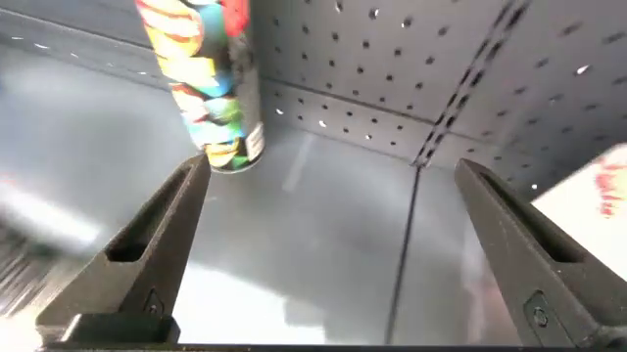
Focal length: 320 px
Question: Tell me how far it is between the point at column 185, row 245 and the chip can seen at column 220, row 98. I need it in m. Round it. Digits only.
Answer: 0.19

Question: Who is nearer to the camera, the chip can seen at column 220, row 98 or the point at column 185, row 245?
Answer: point at column 185, row 245

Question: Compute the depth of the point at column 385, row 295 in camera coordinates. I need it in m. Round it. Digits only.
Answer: 0.28

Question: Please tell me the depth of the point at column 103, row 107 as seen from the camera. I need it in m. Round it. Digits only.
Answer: 0.37

